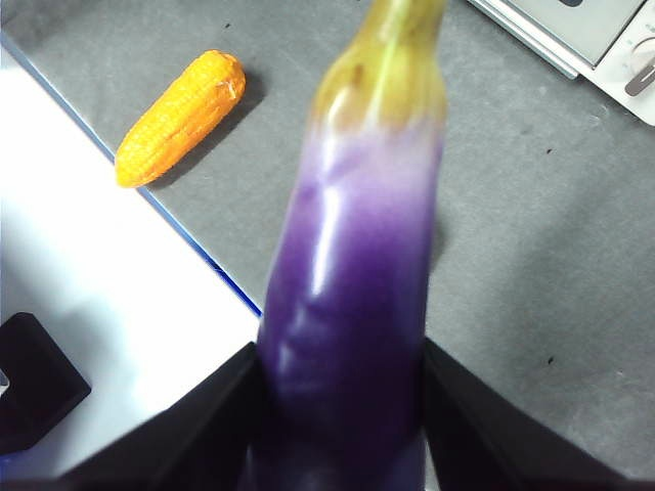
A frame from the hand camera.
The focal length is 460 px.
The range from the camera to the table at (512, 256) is 359 mm.
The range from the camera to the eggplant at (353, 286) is 96 mm.
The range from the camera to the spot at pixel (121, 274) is 372 mm.
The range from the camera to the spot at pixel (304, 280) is 98 mm.
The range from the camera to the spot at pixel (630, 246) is 355 mm.
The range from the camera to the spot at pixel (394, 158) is 98 mm.
